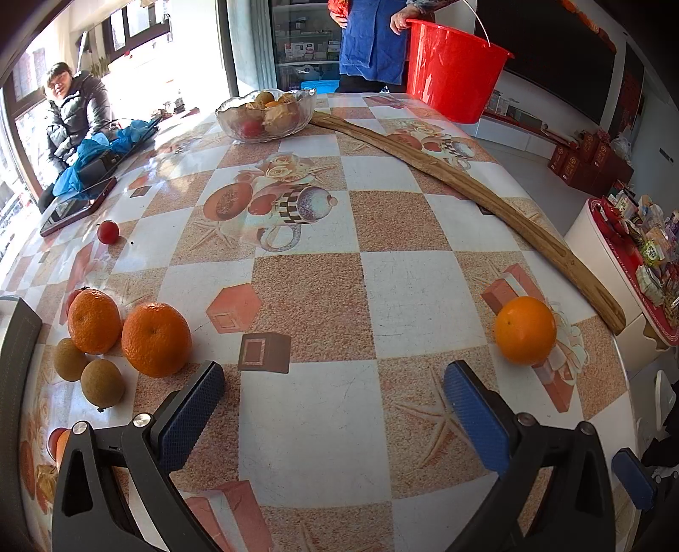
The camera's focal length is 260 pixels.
The distance between the camera and the point at (338, 513) comes out to 7.6cm.
The distance between the camera and the point at (283, 364) comes out to 11.4cm.
The distance between the camera and the point at (545, 387) comes out to 10.0cm.
